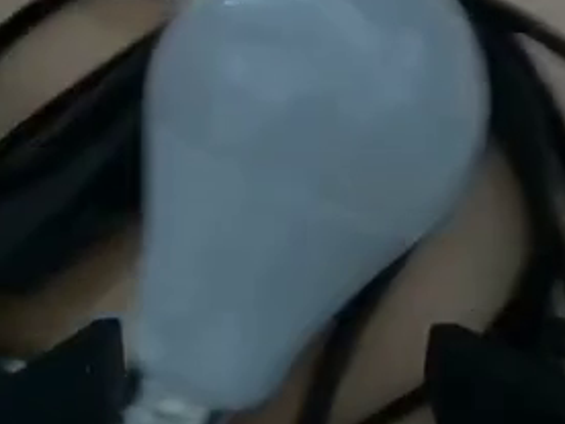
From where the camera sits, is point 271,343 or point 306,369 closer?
point 271,343

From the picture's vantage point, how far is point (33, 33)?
0.18m

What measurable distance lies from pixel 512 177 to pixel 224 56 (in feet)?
0.24

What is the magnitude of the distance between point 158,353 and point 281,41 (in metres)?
0.06

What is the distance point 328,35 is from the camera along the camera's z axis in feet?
0.36

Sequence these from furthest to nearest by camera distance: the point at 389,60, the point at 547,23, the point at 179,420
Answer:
the point at 547,23
the point at 179,420
the point at 389,60

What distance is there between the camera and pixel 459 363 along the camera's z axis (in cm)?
9.6

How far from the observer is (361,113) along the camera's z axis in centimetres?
11.0

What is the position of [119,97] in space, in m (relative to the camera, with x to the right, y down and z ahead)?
(-0.037, -0.025, 0.146)

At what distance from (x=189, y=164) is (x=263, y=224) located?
16 millimetres

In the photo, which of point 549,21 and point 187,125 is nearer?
point 187,125

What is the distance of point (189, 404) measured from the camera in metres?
0.13

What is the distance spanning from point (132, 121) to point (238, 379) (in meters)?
0.06

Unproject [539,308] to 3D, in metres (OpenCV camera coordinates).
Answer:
(0.051, 0.020, 0.140)

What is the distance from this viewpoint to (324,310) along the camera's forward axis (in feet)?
0.42

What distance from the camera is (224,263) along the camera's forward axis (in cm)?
11.9

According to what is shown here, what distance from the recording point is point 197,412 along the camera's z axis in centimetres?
13.1

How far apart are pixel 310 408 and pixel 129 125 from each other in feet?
0.24

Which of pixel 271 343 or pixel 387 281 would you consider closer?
pixel 271 343

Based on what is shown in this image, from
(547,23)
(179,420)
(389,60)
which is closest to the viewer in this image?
(389,60)

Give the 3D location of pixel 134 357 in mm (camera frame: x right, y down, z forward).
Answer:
(-30, 29, 130)

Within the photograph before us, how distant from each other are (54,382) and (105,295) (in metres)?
0.09

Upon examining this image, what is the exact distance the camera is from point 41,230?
148 mm
